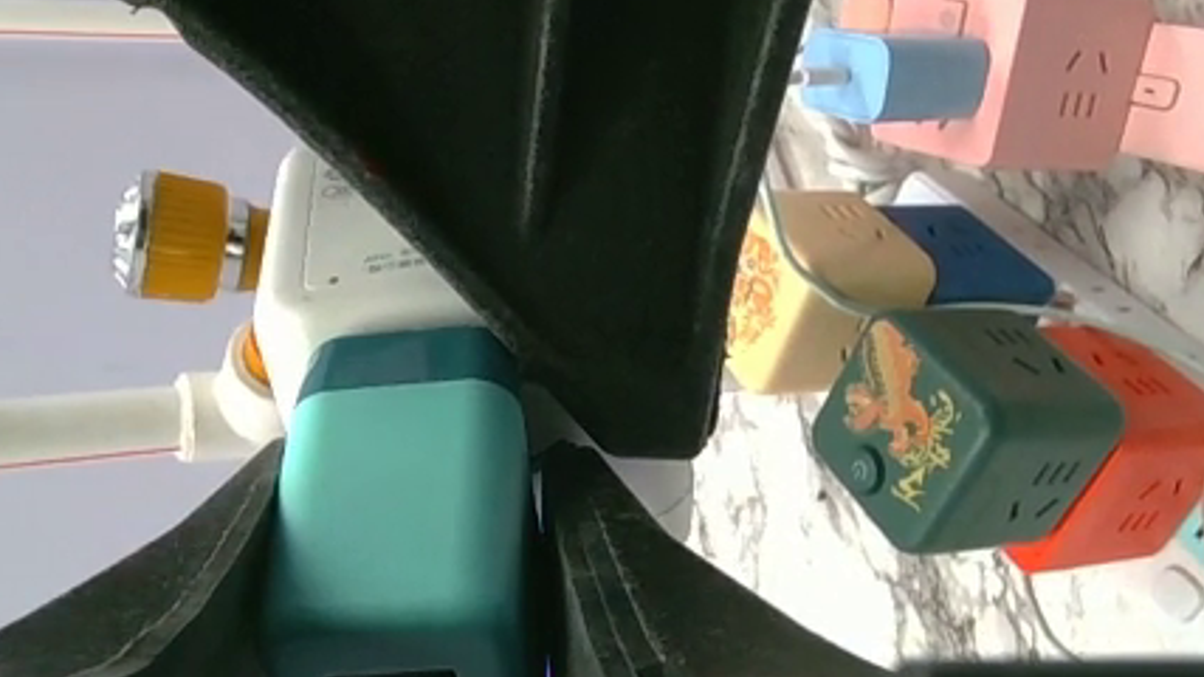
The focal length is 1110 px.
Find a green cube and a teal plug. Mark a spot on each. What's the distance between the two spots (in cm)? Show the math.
Green cube: pixel (962, 427), depth ~ 29.8 cm
Teal plug: pixel (404, 641), depth ~ 10.5 cm
Offset across the image ~ 13.7 cm
Depth offset = 29.8 - 10.5 = 19.3 cm
Distance = sqrt(offset across the image**2 + depth offset**2) = sqrt(13.7**2 + 19.3**2) = 23.7 cm
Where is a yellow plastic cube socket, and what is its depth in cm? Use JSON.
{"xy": [793, 342], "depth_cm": 36.8}
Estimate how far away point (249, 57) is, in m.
0.107
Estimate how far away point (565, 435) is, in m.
0.139
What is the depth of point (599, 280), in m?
0.127
